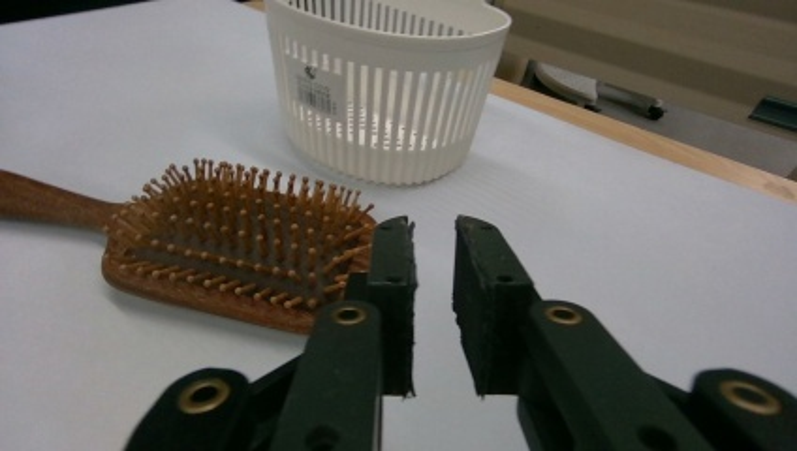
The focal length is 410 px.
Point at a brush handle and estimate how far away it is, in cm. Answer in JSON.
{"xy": [34, 202], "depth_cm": 21.1}
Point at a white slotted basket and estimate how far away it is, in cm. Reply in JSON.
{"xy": [386, 62], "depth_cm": 21.3}
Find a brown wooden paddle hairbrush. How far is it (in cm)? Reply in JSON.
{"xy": [239, 241], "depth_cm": 20.0}
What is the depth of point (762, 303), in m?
0.230
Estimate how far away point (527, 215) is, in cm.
26.9
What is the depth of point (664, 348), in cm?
20.0
